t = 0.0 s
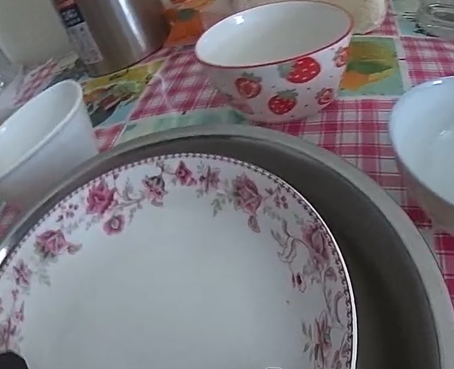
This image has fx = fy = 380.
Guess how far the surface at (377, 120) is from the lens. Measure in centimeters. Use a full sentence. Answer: The camera is separated from the surface at (377, 120) by 25.9 centimeters.
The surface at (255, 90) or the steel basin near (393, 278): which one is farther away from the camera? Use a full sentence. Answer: Of the surface at (255, 90) and the steel basin near (393, 278), the one farther from the camera is the surface at (255, 90).
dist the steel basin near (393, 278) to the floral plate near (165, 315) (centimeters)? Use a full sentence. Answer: A string stretched from the steel basin near (393, 278) to the floral plate near (165, 315) would measure 10.2 centimeters.
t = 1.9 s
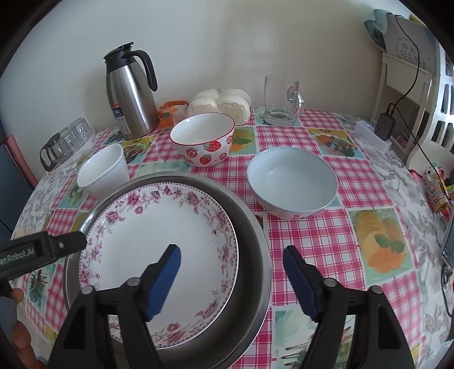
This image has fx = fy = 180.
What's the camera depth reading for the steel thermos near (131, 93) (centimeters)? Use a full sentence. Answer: The steel thermos near (131, 93) has a depth from the camera of 33.6 centimeters.
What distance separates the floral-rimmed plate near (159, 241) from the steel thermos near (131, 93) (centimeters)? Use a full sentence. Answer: Going straight from the floral-rimmed plate near (159, 241) to the steel thermos near (131, 93) covers 39.4 centimeters.
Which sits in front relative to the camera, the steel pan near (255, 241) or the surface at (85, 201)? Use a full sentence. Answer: Of the steel pan near (255, 241) and the surface at (85, 201), the one in front from the camera's view is the steel pan near (255, 241).
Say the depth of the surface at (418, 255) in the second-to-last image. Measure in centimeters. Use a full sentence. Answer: From the lens, the surface at (418, 255) in the second-to-last image is about 11.5 centimeters away.
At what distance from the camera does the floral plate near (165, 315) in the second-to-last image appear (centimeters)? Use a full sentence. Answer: Along the camera's viewing axis, the floral plate near (165, 315) in the second-to-last image is 16.5 centimeters out.
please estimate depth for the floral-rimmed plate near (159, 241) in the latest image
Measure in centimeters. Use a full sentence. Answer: Measured from the camera, the floral-rimmed plate near (159, 241) in the latest image is 19.1 centimeters away.
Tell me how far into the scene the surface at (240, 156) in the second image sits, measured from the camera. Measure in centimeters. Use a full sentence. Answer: The image puts the surface at (240, 156) in the second image at a depth of 32.0 centimeters.
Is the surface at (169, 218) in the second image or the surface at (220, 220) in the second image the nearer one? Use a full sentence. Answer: Out of the surface at (169, 218) in the second image and the surface at (220, 220) in the second image, closest to the camera is the surface at (220, 220) in the second image.
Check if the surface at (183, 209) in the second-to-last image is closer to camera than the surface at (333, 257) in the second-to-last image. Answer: No.
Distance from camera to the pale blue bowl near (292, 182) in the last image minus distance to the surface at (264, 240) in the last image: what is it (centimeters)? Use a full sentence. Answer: The pale blue bowl near (292, 182) in the last image sits deeper in the scene than the surface at (264, 240) in the last image, by 8.5 centimeters.
